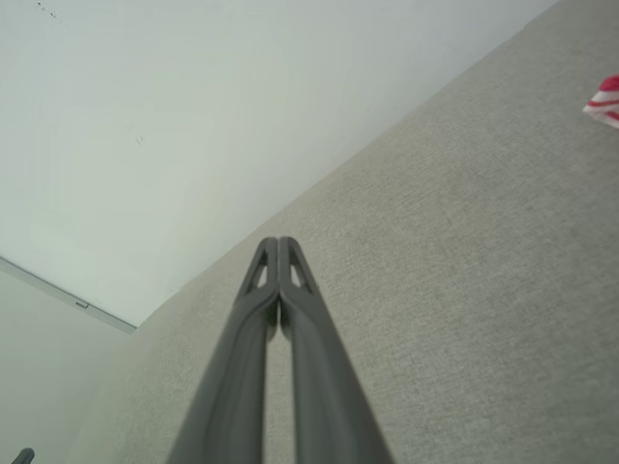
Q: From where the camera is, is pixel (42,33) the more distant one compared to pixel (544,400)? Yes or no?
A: yes
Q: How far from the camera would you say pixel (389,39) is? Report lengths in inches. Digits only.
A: 21.3
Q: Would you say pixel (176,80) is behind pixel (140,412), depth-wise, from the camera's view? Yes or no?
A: yes
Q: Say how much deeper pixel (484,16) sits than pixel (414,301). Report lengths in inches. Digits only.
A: 11.5
